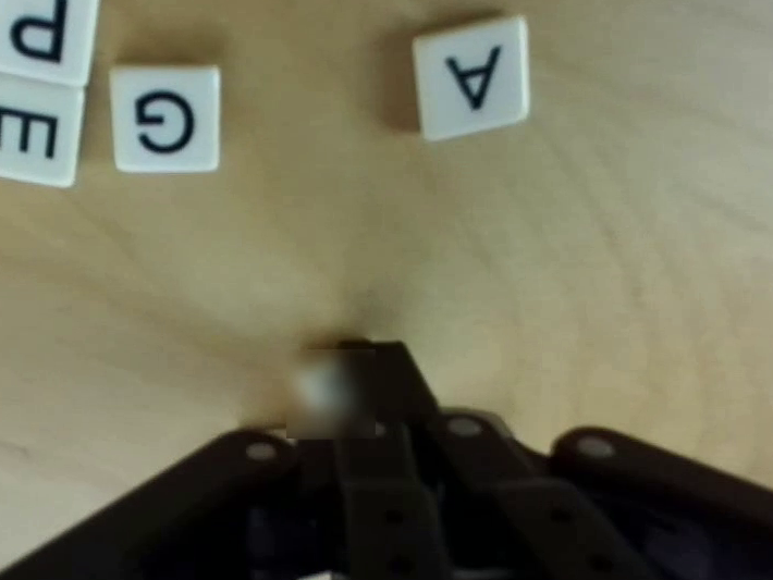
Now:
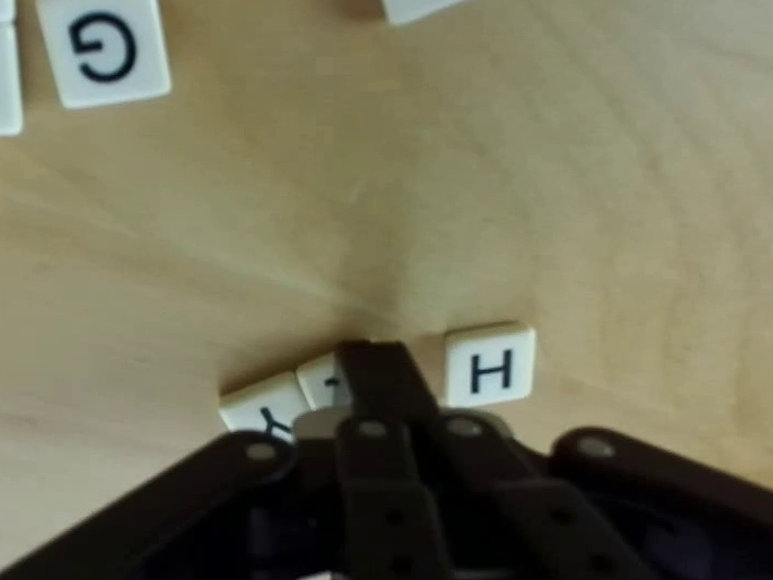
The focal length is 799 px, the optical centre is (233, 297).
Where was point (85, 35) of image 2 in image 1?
[149, 109]
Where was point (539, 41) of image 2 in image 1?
[552, 172]
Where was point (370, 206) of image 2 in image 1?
[379, 294]
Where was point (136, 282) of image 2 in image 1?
[152, 334]
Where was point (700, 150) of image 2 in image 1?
[679, 285]
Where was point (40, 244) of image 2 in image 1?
[68, 287]
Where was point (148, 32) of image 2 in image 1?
[207, 114]
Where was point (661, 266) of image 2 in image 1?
[630, 382]
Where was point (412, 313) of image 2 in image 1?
hidden
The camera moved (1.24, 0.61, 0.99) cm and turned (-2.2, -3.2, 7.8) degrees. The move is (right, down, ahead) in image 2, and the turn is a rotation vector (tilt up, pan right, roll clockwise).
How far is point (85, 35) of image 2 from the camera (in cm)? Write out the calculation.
In image 1: (149, 109)
Lens distortion: small
Without the rotation = (149, 109) rotated by (2.2, 3.2, -7.8) degrees = (166, 88)
Parallax in x = 166 - 85 = 81 px
Pixels from centre = 166 - 233 = -67 px
Depth = (focal length * move right - pixels from centre * move ahead) / parallax = (799 * 1.24 - (-67) * 0.99) / 81 = (990.76 - (-66.33)) / 81 = 1057.09 / 81 = 13.1 cm
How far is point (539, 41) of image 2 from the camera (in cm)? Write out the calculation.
In image 1: (552, 172)
Lens distortion: small
Without the rotation = (552, 172) rotated by (2.2, 3.2, -7.8) degrees = (585, 90)
Parallax in y = 90 - 41 = 49 px
Pixels from centre = 90 - 297 = -207 px
Depth = (focal length * move down - pixels from centre * move ahead) / parallax = (799 * 0.61 - (-207) * 0.99) / 49 = (487.39 - (-204.93)) / 49 = 692.32 / 49 = 14.1 cm
